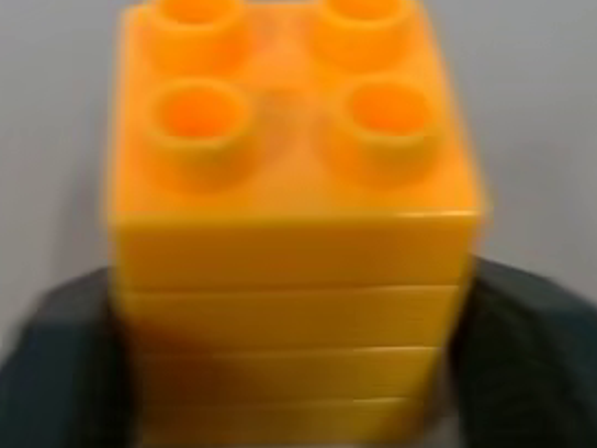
Could you figure out which of the surface at (5,275) and the surface at (589,418) is farther away? Reply in plain English.
Answer:
The surface at (5,275) is the farther one.
Find the real distance, not the image one, between the surface at (290,418) and the surface at (5,275). Roughly is fine. Reply in plain English.
Answer:
The distance is about 4 cm.
Where along the depth axis is the surface at (378,233), counting from the camera? Roughly is fine. Reply in plain English.
Answer:
8 cm, roughly.
How far is the surface at (431,440) from me, looking through this camera? Roughly is fine. Reply in plain English.
Answer:
It's 10 cm away.
Distance of the surface at (290,418) from camera < 20 cm? Write 1 for yes and 0 for no.
Answer:
1
How far does the surface at (402,372) lie from the point of view of this shot? Roughly is fine. Reply in plain English.
Answer:
Looks like 9 cm.
what is distance of the surface at (372,409) to the camera
Roughly is fine. Reply in plain English.
Answer:
9 cm, roughly.
Report the point-to-point distance between the surface at (589,418) and the surface at (372,409). Roughly is fine. Reply in plain English.
Answer:
Looks like 3 cm.
